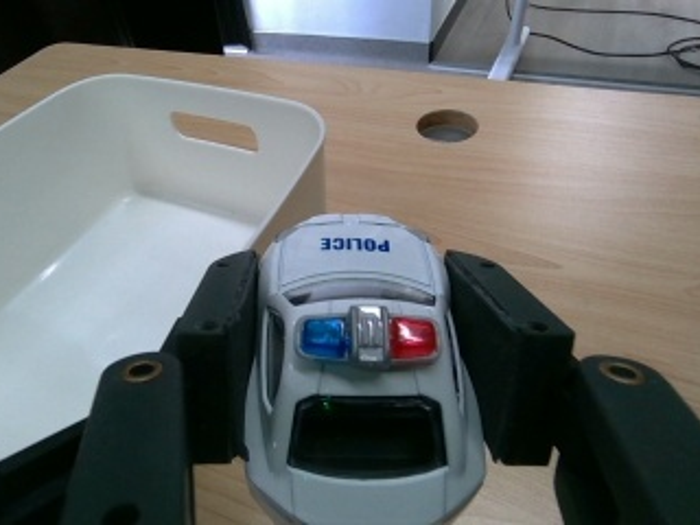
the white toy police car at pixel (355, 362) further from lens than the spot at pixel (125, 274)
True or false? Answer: False.
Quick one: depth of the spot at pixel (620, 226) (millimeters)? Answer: Approx. 314 millimeters.
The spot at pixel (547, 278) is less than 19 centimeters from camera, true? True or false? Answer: False.
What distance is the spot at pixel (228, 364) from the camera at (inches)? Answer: Approx. 2.8 inches.
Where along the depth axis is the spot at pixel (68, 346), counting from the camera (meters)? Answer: Approx. 0.272 meters.
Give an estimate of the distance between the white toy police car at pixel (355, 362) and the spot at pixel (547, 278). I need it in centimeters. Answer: Approx. 24.1 centimeters.
